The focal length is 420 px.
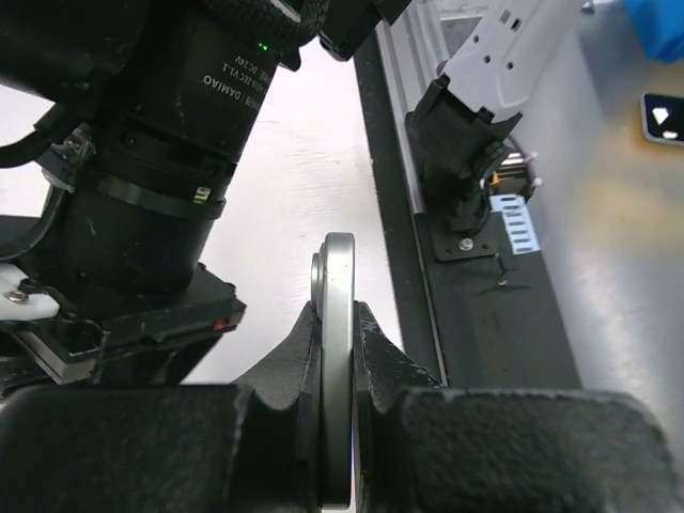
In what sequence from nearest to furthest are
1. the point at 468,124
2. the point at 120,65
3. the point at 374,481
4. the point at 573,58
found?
the point at 374,481
the point at 120,65
the point at 468,124
the point at 573,58

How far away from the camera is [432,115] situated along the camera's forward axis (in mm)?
373

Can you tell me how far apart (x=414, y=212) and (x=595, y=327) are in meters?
0.23

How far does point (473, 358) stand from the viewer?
42.0 centimetres

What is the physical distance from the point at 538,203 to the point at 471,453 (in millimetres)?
509

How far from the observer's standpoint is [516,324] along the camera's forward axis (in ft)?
1.41

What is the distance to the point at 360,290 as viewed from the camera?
44.9 centimetres

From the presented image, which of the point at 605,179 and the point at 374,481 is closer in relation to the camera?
the point at 374,481

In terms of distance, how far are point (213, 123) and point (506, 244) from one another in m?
0.39

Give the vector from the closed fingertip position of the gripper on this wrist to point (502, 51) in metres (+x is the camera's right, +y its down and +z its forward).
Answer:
(0.121, -0.176, 0.164)

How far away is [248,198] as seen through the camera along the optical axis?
1.598ft

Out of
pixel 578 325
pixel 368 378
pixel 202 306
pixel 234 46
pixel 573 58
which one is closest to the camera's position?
pixel 368 378

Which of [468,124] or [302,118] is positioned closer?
[468,124]

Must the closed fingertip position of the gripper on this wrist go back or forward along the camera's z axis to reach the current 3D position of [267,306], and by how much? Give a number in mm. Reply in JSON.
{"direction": "forward", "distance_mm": 293}

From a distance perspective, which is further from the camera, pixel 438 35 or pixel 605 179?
pixel 438 35

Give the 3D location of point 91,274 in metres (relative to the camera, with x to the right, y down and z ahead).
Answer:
(-0.083, 0.004, 0.136)

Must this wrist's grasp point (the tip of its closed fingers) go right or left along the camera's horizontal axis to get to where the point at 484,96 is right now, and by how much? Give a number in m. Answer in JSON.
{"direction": "right", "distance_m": 0.114}

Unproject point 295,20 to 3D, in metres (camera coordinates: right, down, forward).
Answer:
(-0.016, -0.079, 0.136)

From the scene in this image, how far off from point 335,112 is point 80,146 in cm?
43.2

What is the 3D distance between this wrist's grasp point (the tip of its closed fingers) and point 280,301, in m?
0.30

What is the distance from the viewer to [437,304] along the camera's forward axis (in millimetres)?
440

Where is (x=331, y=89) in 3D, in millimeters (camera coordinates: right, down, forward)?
(-17, -226, 543)

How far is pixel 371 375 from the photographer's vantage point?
3.27 inches

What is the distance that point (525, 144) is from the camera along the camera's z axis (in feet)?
1.68

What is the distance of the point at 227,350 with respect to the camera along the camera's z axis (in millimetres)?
426

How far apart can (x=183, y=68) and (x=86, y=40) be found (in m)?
0.03

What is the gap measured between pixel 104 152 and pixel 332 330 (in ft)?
0.31
